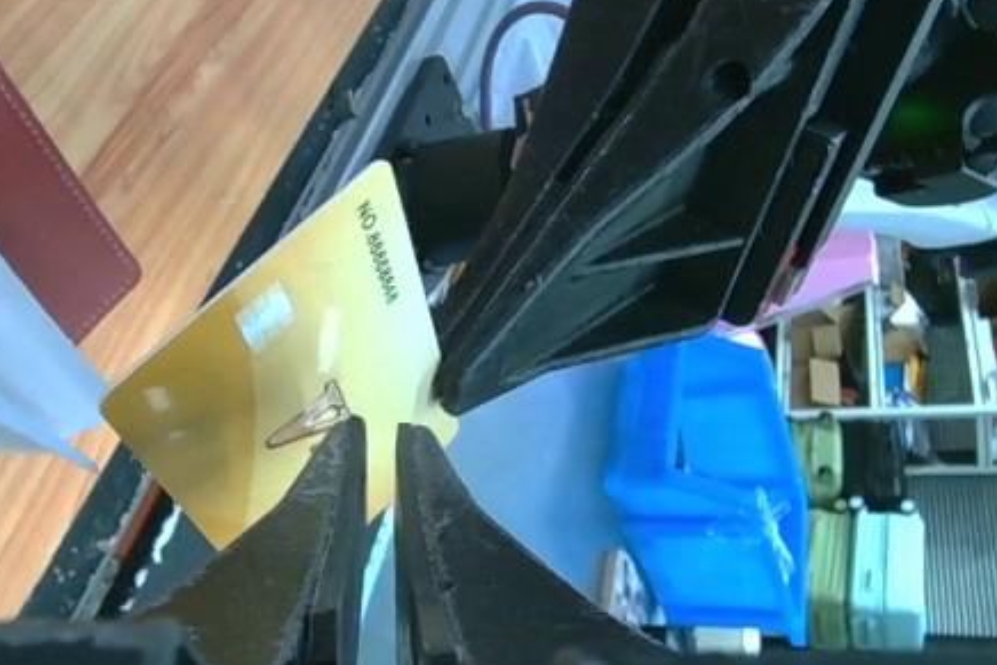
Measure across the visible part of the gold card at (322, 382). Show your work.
Actual span ≈ 5.2 cm
Edges: (181, 504), (424, 296)
Apparent span = √((424 − 181)² + (504 − 296)²) = 320 px
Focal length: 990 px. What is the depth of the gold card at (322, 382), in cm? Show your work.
Distance from the camera = focal length × actual span ÷ apparent span = 990 × 5.2 ÷ 320 = 16.1 cm
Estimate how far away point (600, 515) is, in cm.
74.6
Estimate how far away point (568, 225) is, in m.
0.19
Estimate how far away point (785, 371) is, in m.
4.77
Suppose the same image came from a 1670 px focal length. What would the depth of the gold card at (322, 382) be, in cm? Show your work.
Distance from the camera = focal length × actual span ÷ apparent span = 1670 × 5.2 ÷ 320 = 27.1 cm
